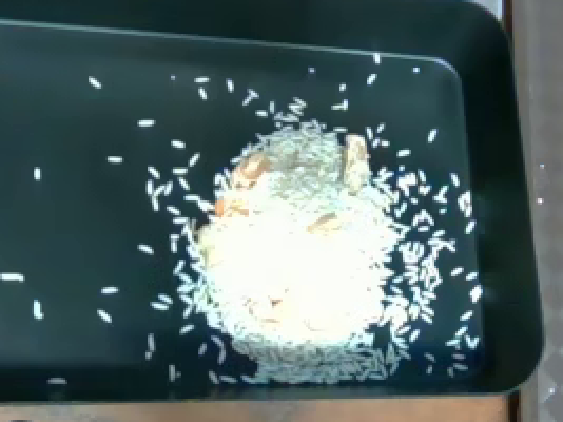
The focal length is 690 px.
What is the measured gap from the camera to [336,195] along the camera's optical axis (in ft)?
1.05

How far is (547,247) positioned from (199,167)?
6.86 inches

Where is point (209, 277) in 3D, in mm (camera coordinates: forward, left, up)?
(307, 31, -29)

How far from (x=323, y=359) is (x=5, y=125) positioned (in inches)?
6.92

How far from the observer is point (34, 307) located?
296 millimetres

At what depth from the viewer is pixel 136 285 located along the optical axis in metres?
0.30

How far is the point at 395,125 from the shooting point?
342mm

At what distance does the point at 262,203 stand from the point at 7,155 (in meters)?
0.11

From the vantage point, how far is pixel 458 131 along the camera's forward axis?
34.7 cm

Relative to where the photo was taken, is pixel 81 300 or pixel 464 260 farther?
pixel 464 260

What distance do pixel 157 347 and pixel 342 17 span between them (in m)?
0.18

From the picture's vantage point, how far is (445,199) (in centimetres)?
33.3

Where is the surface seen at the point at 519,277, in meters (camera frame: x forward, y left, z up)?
(0.298, -0.107, -0.030)

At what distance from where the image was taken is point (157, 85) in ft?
1.09

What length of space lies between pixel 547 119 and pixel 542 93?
0.049ft

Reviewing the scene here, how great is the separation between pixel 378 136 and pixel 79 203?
0.471 feet

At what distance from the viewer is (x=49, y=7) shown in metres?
0.33

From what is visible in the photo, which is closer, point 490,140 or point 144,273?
point 144,273

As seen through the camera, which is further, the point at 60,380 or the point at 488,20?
the point at 488,20

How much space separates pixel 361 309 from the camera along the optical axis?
310mm

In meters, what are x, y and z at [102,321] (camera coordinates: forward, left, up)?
(0.297, 0.074, -0.046)
